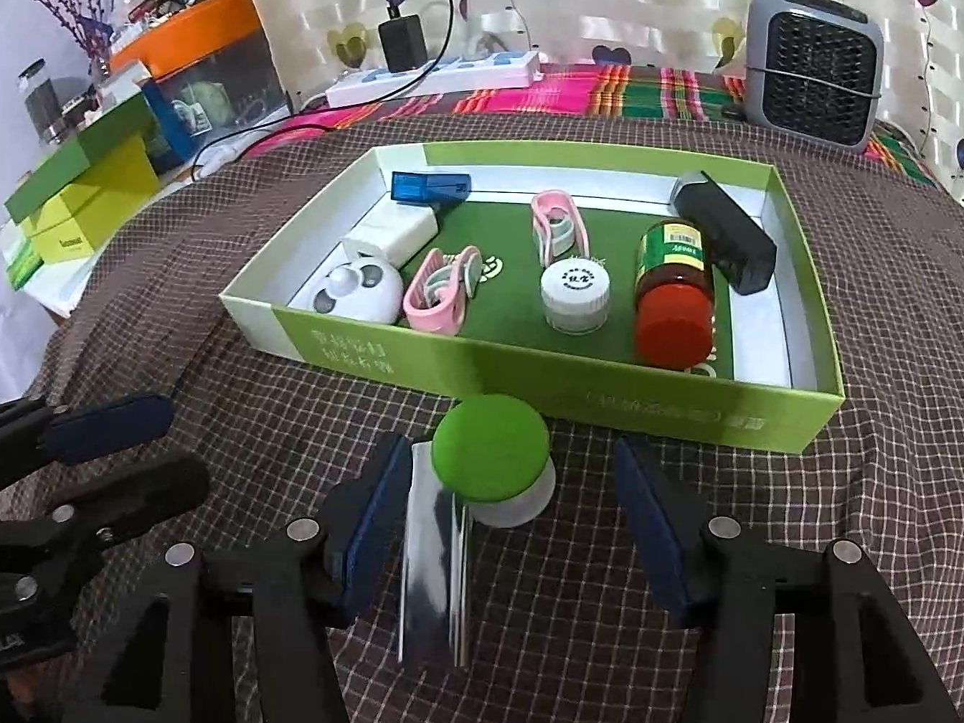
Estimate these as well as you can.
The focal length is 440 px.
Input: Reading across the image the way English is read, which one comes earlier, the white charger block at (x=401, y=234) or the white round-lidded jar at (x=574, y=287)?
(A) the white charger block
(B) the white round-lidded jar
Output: (A) the white charger block
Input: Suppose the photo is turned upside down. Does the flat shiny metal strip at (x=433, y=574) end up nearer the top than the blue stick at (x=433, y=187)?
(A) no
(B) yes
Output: (B) yes
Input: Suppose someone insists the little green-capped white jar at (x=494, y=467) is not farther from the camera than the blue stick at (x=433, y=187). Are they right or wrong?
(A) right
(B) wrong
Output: (A) right
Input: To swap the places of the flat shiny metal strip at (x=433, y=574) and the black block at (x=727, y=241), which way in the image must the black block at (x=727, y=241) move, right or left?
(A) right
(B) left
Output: (B) left
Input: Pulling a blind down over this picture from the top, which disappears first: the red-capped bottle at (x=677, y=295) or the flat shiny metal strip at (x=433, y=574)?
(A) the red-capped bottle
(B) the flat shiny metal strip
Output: (A) the red-capped bottle
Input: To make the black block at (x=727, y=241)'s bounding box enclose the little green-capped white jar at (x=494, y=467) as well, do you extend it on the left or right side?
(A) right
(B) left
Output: (B) left
